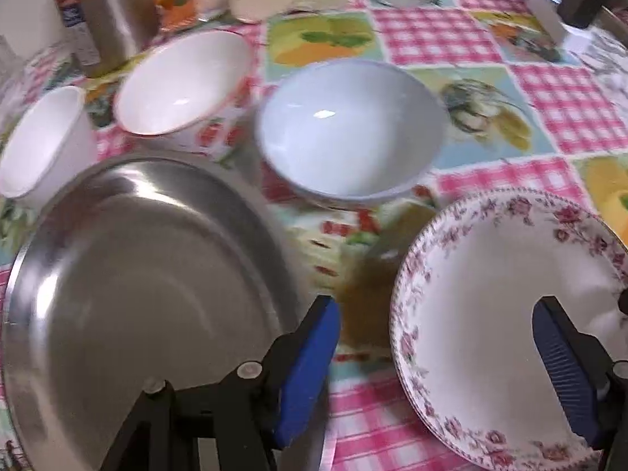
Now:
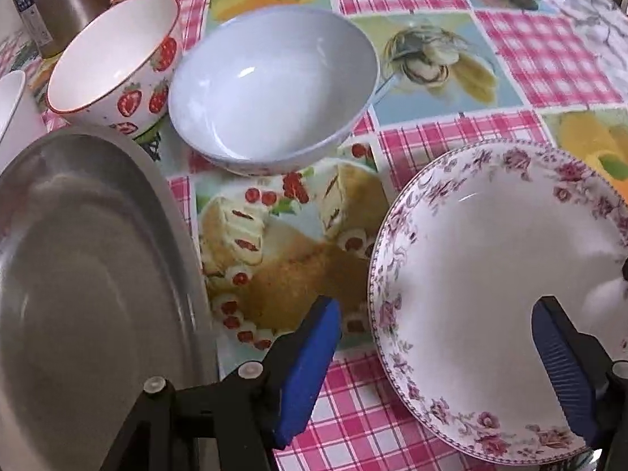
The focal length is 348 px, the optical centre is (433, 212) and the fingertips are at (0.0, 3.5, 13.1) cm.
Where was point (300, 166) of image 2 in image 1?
[376, 203]
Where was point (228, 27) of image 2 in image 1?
[304, 74]
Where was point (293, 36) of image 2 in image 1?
[362, 87]
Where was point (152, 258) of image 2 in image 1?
[240, 275]
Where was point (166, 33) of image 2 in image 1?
[242, 74]
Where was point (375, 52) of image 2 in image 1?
[441, 109]
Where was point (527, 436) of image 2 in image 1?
[531, 450]
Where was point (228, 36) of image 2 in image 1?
[305, 83]
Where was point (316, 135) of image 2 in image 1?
[391, 177]
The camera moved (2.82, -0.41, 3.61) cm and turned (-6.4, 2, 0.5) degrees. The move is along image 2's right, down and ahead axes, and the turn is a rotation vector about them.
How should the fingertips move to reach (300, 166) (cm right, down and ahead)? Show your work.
Match in image 1: (376, 203)
Lens distortion: too large to triangulate
Estimated depth: about 15.7 cm
Right of the camera: about -6.4 cm
Down from the camera: about -2.2 cm
Offset = (right, down, depth) - fingertips = (-6.4, -2.2, 15.7) - (0.0, 3.5, 13.1) = (-6.4, -5.7, 2.6) cm
Is that point where the fingertips would close? no
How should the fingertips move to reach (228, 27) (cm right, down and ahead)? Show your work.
Match in image 1: (304, 74)
Lens distortion: too large to triangulate
Estimated depth: about 15.9 cm
Right of the camera: about -12.2 cm
Down from the camera: about -11.0 cm
Offset = (right, down, depth) - fingertips = (-12.2, -11.0, 15.9) - (0.0, 3.5, 13.1) = (-12.2, -14.5, 2.8) cm
Is that point where the fingertips would close? no
